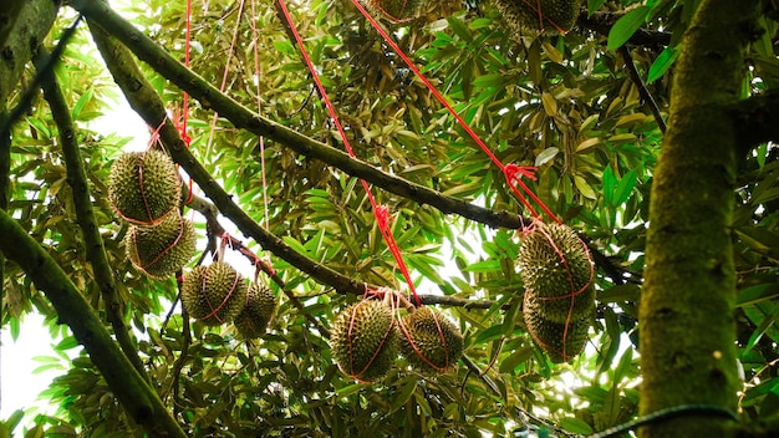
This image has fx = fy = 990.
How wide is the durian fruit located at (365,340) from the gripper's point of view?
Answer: Approximately 0.19 m
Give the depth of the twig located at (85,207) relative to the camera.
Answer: Approximately 2.92 m
